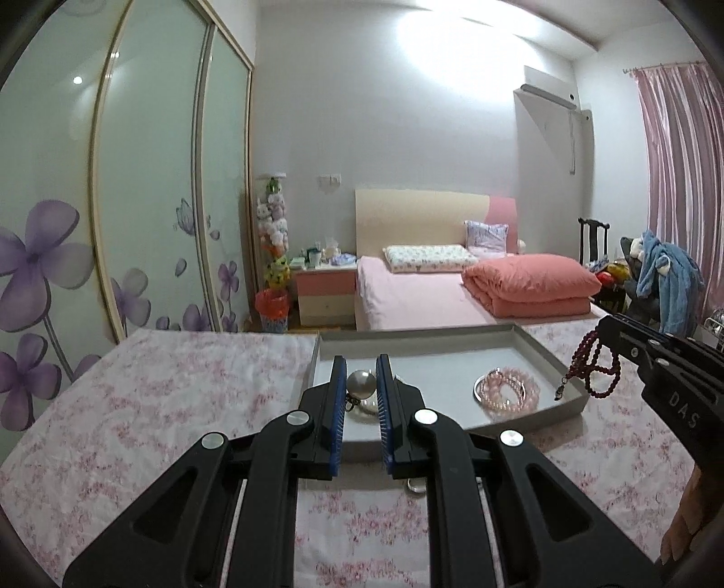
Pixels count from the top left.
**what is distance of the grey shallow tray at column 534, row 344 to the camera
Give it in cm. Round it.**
36 cm

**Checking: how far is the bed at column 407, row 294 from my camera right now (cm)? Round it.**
152 cm

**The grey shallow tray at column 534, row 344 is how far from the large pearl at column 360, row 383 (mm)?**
359 mm

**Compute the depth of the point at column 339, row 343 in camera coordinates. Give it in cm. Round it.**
40 cm

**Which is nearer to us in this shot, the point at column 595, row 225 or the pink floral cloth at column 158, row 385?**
The pink floral cloth at column 158, row 385

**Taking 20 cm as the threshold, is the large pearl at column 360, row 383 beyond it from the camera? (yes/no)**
No

